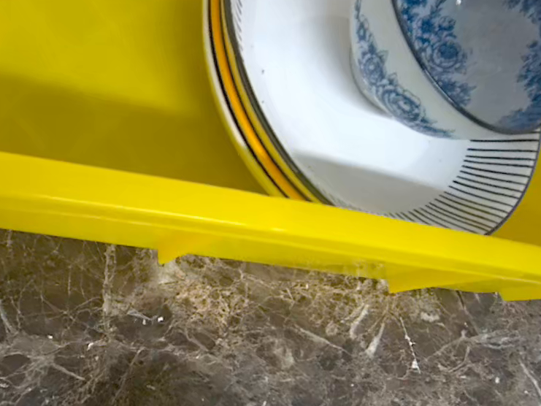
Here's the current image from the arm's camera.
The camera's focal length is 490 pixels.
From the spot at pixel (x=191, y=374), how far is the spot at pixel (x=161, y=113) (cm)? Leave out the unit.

12.9

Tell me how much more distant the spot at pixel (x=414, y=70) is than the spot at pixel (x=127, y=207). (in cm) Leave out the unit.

11.0

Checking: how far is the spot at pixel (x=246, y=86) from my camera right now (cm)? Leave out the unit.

22.2

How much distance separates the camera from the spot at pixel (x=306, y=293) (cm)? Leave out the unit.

30.5

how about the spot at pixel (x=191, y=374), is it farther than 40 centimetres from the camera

no

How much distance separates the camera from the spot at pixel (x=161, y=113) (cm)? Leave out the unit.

26.5

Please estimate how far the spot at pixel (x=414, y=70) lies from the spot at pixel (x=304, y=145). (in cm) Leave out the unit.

5.5

